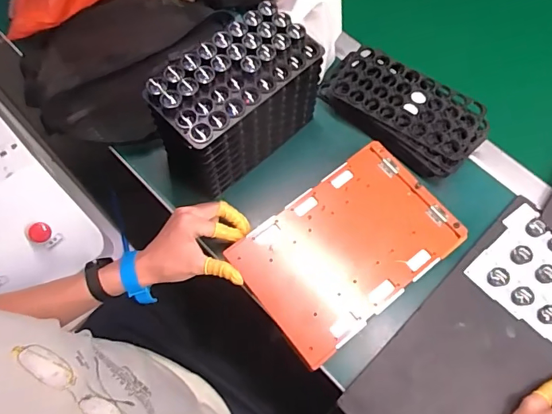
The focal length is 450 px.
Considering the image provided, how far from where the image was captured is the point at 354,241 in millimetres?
535

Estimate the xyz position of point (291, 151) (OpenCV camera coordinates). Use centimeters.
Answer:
(2.2, -7.8, 62.9)

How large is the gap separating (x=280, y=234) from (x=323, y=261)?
0.061 meters

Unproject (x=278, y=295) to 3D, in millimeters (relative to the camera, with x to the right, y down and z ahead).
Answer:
(2, 101, 513)

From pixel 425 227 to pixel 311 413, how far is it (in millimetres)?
336

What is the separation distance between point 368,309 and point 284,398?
0.250m

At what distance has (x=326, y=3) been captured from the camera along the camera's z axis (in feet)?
1.922

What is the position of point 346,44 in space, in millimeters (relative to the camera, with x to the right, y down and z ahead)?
(110, -252, 693)

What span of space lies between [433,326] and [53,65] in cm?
61.7

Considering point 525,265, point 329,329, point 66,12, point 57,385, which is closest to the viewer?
point 57,385

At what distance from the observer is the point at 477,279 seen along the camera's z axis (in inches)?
21.53

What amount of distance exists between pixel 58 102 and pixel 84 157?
0.341 meters

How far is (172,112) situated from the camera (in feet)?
1.578

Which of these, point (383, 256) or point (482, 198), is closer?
point (383, 256)

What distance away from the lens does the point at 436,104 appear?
0.605 metres

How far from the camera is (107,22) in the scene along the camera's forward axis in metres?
0.657

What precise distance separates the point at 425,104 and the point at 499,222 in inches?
7.21

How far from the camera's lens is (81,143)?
942 millimetres

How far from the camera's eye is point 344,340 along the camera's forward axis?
0.495 metres

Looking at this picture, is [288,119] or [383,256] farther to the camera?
[288,119]

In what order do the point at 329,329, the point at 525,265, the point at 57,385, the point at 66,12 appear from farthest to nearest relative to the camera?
the point at 66,12
the point at 525,265
the point at 329,329
the point at 57,385

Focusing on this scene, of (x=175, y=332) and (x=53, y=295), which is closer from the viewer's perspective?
(x=53, y=295)

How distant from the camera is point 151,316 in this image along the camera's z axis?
69.9 cm
